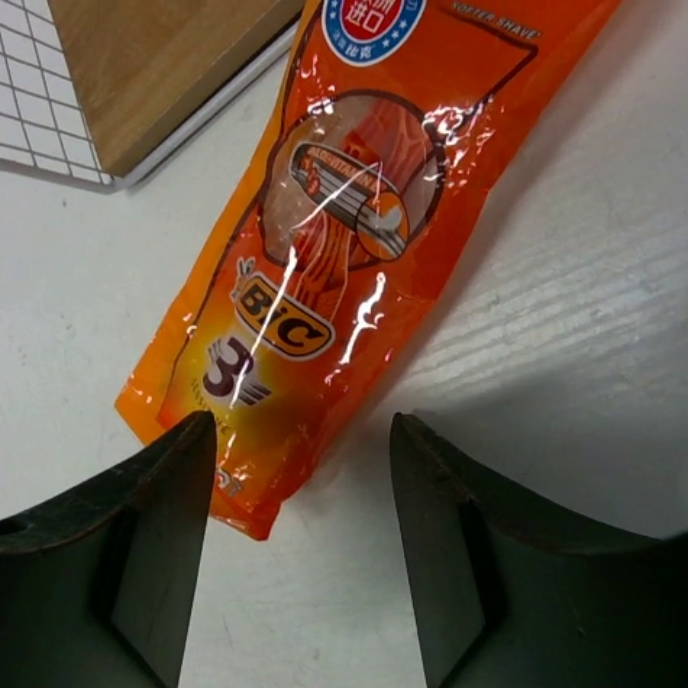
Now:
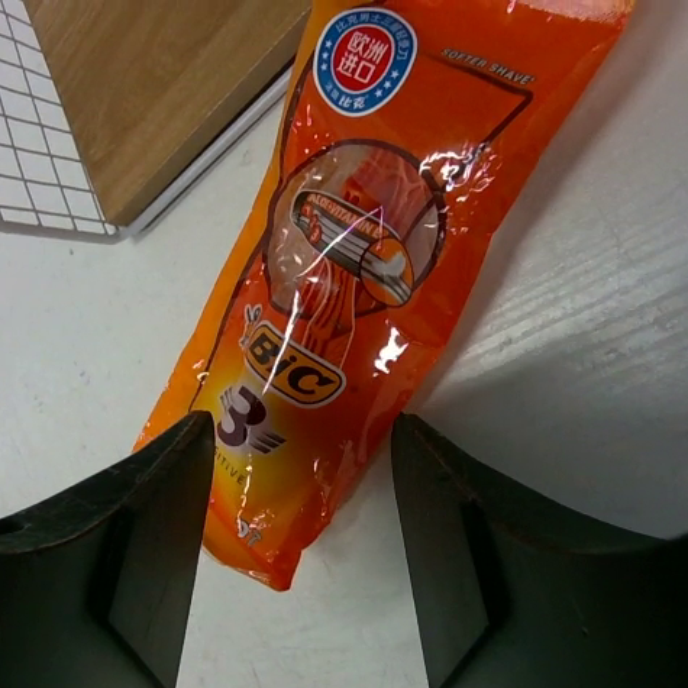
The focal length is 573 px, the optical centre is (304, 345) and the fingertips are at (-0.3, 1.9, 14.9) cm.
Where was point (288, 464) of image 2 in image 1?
[273, 416]
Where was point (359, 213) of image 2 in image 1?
[359, 166]
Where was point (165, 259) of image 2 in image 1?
[160, 212]
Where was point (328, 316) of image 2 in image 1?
[321, 269]
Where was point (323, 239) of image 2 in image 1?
[321, 191]
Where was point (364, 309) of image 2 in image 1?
[357, 263]
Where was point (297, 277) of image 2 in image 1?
[293, 229]
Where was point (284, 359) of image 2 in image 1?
[275, 311]
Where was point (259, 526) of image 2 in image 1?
[241, 477]
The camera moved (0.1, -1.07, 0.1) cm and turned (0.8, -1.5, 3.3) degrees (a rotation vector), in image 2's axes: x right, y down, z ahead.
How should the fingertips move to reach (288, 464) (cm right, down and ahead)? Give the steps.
Same point in image 1: (273, 416)
Lens distortion: small
Corrected for the turn = (273, 416) rotated by (-0.8, 1.5, -3.3) degrees = (292, 425)
Shift in y = 425 - 464 = -39 px
Pixels from centre = 425 - 345 = 80 px
Depth = (focal length * move down - pixels from centre * move ahead) / shift = (573 * (-1.07) - 80 * 0.1) / (-39) = (-613.11 - 8) / (-39) = -621.11 / (-39) = 15.9 cm
Right of the camera = (x - centre x) * depth / focal length = (288 - 304) * 15.9 / 573 = -0.4 cm
Down from the camera = (y - centre y) * depth / focal length = (464 - 345) * 15.9 / 573 = 3.3 cm
From the fingertips = (right, down, depth) - fingertips = (-0.4, 3.3, 15.9) - (-0.3, 1.9, 14.9) = (-0.1, 1.4, 1.0) cm
If I closed now, would that point be between the fingertips? maybe
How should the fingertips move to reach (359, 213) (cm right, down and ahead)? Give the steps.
Same point in image 1: (359, 166)
Lens distortion: small
Corrected for the turn = (359, 166) rotated by (-0.8, 1.5, -3.3) degrees = (364, 171)
Shift in y = 171 - 213 = -42 px
Pixels from centre = 171 - 345 = -174 px
Depth = (focal length * move down - pixels from centre * move ahead) / shift = (573 * (-1.07) - (-174) * 0.1) / (-42) = (-613.11 - (-17.4)) / (-42) = -595.71 / (-42) = 14.2 cm
Right of the camera = (x - centre x) * depth / focal length = (359 - 304) * 14.2 / 573 = 1.4 cm
Down from the camera = (y - centre y) * depth / focal length = (213 - 345) * 14.2 / 573 = -3.3 cm
From the fingertips = (right, down, depth) - fingertips = (1.4, -3.3, 14.2) - (-0.3, 1.9, 14.9) = (1.7, -5.2, -0.7) cm
If I closed now, would that point be between the fingertips? no
